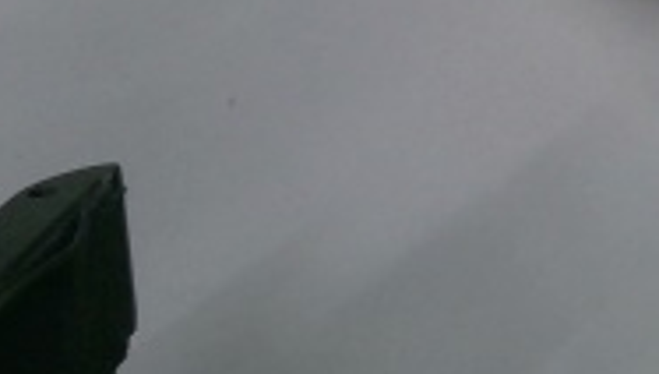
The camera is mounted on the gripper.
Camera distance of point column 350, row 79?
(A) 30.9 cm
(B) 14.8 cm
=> (B) 14.8 cm
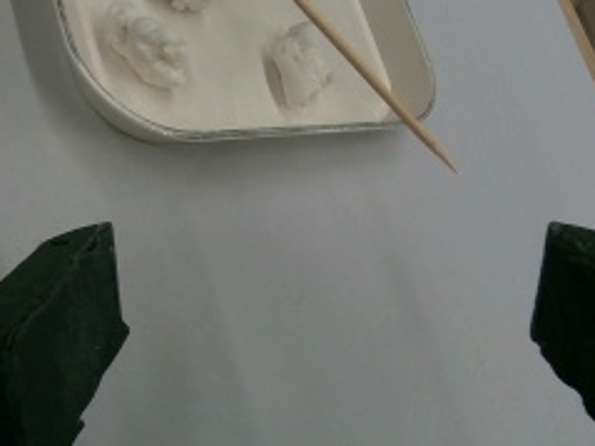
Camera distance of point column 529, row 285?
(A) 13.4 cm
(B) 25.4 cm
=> (B) 25.4 cm
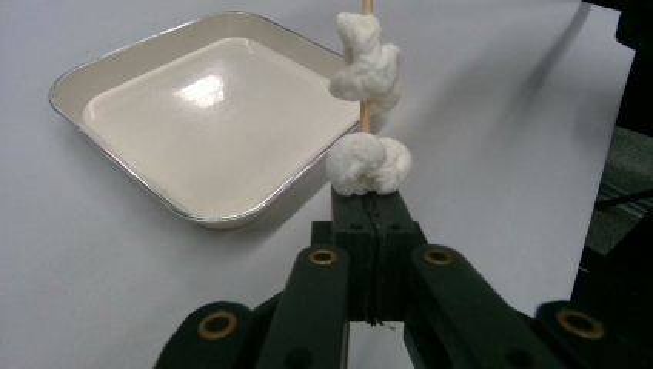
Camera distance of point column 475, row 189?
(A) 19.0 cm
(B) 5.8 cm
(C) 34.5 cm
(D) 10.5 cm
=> (A) 19.0 cm
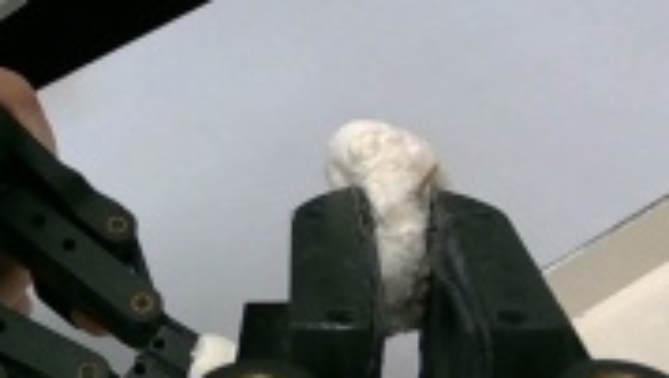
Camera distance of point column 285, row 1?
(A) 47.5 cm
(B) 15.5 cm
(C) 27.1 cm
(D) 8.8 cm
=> (A) 47.5 cm
